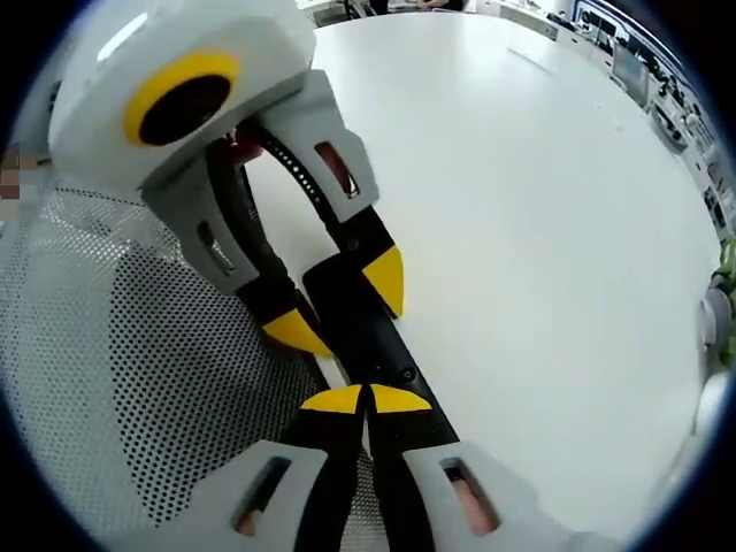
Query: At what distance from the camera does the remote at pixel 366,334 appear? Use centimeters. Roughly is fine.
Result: About 15 cm.
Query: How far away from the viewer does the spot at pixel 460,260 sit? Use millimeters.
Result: The depth is 156 mm.
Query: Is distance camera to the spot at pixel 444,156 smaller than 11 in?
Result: yes
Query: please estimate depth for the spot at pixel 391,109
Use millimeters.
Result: Roughly 215 mm from the viewpoint.
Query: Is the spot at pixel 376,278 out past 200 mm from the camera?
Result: no
